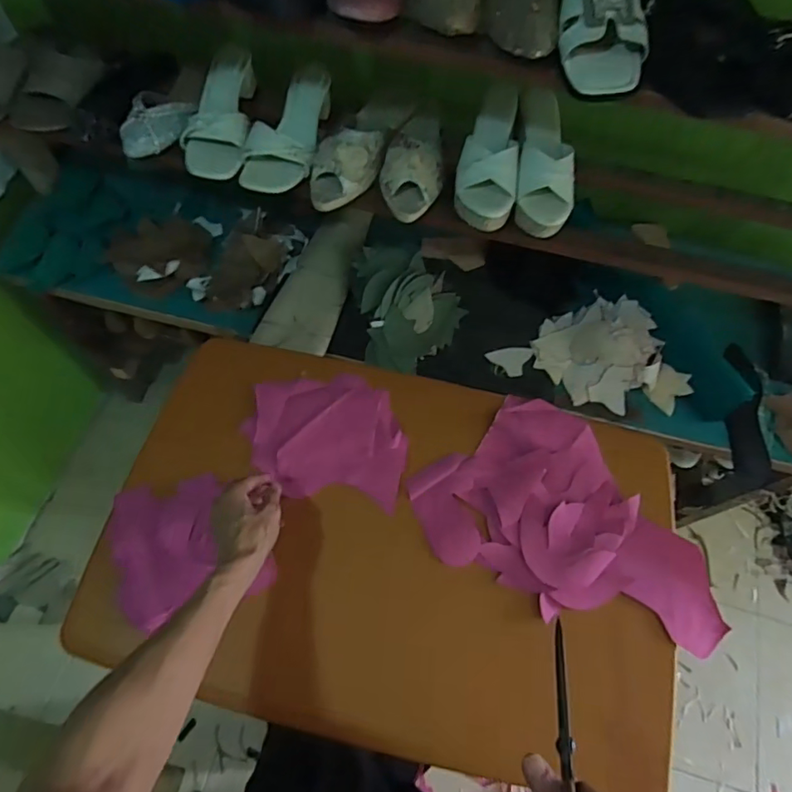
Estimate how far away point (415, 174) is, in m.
0.761
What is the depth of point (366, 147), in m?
0.765
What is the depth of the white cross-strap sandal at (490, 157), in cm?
77.2
